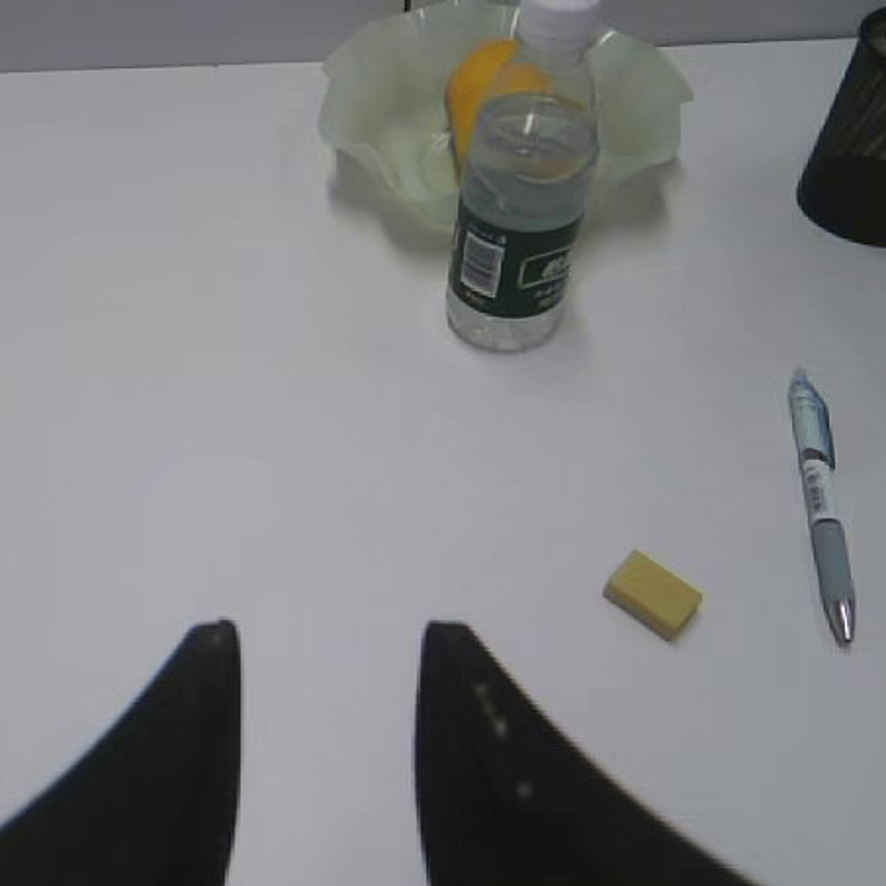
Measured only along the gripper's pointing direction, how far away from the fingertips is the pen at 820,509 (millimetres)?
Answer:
About 276 millimeters
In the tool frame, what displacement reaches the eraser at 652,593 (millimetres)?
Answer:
Right by 134 millimeters, down by 121 millimeters, forward by 239 millimeters
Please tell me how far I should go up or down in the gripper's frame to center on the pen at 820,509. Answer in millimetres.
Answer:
Down by 101 millimeters
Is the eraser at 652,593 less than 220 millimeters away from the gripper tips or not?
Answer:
No
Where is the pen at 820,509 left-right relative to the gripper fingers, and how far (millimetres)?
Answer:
Right by 214 millimeters
